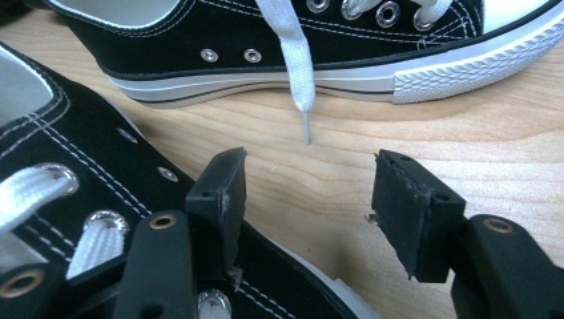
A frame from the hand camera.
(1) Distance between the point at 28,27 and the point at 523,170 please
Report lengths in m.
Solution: ~0.396 meters
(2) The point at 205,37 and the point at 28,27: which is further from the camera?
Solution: The point at 28,27
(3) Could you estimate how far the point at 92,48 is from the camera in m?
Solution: ~0.149 meters
